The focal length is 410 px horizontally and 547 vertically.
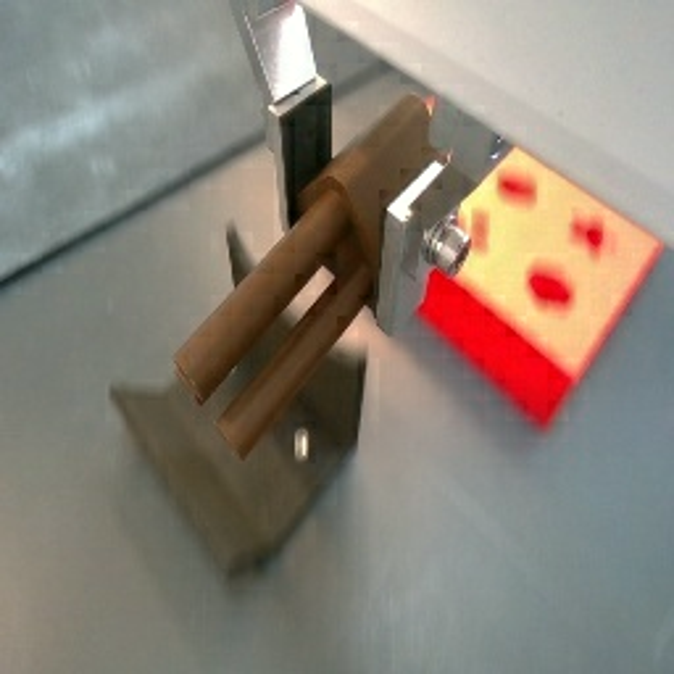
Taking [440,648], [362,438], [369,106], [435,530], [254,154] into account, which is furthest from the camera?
[369,106]

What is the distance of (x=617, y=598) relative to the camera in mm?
236

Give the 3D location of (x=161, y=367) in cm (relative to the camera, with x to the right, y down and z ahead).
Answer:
(-12.7, 1.7, 31.0)

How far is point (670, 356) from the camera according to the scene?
0.330 m

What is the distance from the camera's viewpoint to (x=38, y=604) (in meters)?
0.226

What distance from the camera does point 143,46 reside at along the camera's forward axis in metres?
0.414

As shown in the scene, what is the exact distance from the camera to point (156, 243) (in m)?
0.381

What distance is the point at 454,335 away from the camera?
0.323m

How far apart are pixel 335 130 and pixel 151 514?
382mm

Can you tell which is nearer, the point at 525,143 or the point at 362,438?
the point at 525,143

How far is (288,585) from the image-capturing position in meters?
0.235

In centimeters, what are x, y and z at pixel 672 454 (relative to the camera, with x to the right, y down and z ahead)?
(24.1, 6.2, 28.5)

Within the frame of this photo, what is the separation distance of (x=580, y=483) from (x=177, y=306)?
316mm

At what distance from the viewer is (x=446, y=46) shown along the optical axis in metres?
0.075

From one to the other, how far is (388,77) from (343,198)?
0.517 m

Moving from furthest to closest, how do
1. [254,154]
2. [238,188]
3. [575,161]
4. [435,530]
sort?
[254,154] > [238,188] > [435,530] > [575,161]

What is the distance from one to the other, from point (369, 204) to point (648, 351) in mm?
327

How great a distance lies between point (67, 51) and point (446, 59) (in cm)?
43.4

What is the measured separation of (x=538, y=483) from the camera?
0.890 ft

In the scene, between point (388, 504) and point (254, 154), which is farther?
point (254, 154)

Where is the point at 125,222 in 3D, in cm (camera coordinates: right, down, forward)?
(-19.7, -8.3, 39.5)

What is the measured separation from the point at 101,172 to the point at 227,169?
0.123m

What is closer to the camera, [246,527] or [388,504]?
[246,527]
